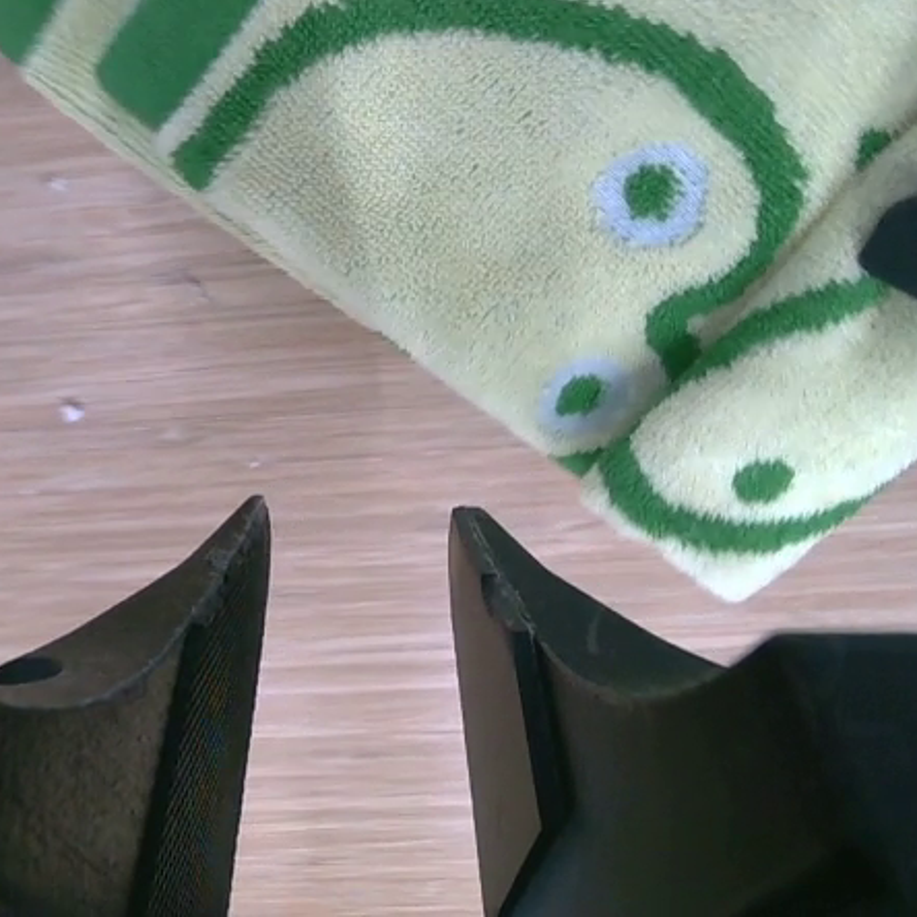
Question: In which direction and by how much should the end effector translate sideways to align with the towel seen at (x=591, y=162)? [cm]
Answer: Just about 4.2 cm right.

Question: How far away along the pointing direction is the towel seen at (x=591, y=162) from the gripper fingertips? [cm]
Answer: I'd say 5.0 cm.

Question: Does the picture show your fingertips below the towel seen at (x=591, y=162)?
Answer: Yes.

